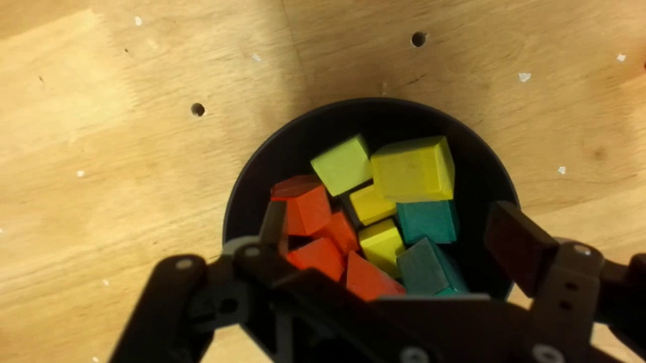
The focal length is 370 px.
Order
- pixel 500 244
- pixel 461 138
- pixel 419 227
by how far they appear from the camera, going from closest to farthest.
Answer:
pixel 500 244 < pixel 461 138 < pixel 419 227

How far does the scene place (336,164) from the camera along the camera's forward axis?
22.8 centimetres

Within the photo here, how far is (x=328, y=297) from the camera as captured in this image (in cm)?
8.6

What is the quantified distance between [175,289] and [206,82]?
193 mm

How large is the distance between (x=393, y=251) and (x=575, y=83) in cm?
16.7

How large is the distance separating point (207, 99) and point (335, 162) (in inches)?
4.12

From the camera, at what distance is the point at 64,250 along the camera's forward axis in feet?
0.947

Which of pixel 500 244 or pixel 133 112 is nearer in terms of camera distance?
pixel 500 244

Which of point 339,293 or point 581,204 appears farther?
point 581,204

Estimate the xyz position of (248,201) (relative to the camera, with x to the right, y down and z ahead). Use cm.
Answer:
(-4.5, 1.1, 21.9)

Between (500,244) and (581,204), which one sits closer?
(500,244)

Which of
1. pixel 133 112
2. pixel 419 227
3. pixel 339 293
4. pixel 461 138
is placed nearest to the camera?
pixel 339 293

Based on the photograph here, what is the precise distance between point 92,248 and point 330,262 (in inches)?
7.46

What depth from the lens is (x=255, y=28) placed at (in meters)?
0.248

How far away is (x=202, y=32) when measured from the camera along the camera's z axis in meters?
0.250

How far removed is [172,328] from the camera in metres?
0.082

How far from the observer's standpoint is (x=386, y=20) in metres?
0.244

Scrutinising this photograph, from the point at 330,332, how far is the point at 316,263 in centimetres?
16.2

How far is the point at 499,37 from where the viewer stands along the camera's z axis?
9.63 inches

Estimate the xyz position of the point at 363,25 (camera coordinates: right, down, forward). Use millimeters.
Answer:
(25, -105, 246)

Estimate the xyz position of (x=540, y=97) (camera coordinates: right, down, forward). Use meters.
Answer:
(0.147, -0.059, 0.252)

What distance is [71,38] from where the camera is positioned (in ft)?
0.830

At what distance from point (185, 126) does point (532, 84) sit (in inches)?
9.49
